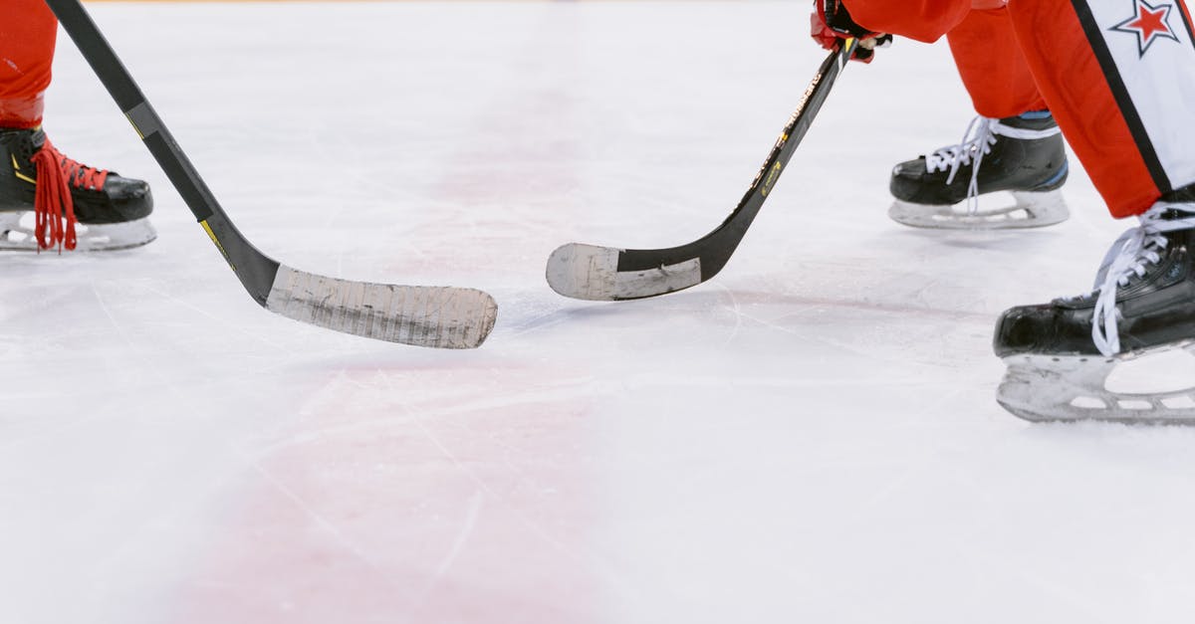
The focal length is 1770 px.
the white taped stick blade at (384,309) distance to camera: 2.111 m
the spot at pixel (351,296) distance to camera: 2.126 m
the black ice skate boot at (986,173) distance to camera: 2.682 m
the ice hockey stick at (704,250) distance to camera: 2.340 m
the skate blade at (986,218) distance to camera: 2.682 m
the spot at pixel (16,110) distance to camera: 2.528 m
